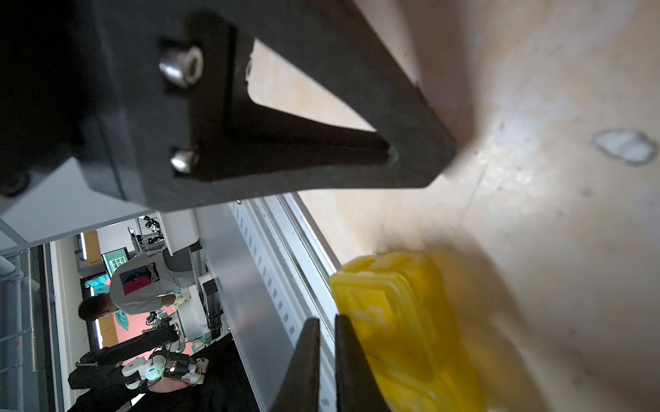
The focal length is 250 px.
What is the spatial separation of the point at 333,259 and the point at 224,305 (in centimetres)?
45.2

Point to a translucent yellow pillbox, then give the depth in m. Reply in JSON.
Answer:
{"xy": [402, 316], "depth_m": 0.077}

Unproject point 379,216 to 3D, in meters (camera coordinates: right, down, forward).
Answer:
(0.020, 0.004, 0.101)

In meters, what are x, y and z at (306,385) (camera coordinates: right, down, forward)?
(-0.006, 0.044, 0.068)

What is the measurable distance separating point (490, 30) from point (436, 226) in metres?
0.051

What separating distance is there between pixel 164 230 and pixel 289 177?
1.874 feet

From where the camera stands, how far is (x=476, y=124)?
6.5cm

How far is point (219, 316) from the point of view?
26.71 inches

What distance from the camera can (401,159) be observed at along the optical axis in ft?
0.219

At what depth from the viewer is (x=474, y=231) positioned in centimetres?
7.3

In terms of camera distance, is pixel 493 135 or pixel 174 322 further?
pixel 174 322

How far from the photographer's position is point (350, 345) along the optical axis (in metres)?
0.083

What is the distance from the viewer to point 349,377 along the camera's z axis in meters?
0.071

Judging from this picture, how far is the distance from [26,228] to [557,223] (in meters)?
1.011

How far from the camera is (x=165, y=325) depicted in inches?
33.39

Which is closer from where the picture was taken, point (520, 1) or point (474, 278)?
point (520, 1)

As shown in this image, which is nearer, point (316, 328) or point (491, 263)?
point (491, 263)

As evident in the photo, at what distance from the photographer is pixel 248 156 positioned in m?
0.068
